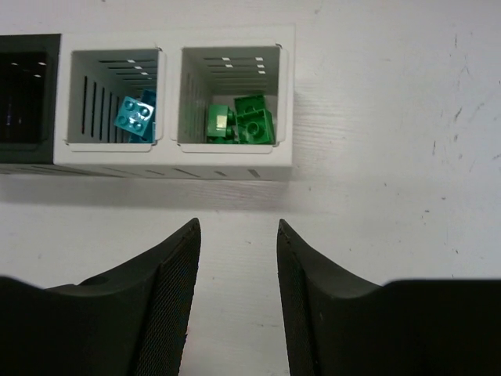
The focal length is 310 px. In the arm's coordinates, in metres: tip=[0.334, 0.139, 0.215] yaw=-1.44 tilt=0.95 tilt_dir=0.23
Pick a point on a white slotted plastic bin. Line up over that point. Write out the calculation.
White slotted plastic bin: at (197, 68)
Going straight down, the gripper lands at: (268, 218)
Offset right in the image ≈ -0.055 m
Offset up in the image ≈ 0.131 m
Image right, in the arm's axes = (cos(yaw), sin(yaw)) = (cos(-1.44), sin(-1.44)) = (0.130, -0.991)
Image up, in the arm's axes = (-sin(yaw), cos(yaw)) = (0.991, 0.130)
Move = offset right × image right + offset up × image up = -0.055 × (0.130, -0.991) + 0.131 × (0.991, 0.130) = (0.123, 0.072) m
New position = tip + move = (0.334, 0.139) + (0.123, 0.072) = (0.457, 0.211) m
Length of the move = √(0.123² + 0.072²) = 0.143 m
Lined up already (within 0.02 m)? 0.143 ≥ 0.02, so no
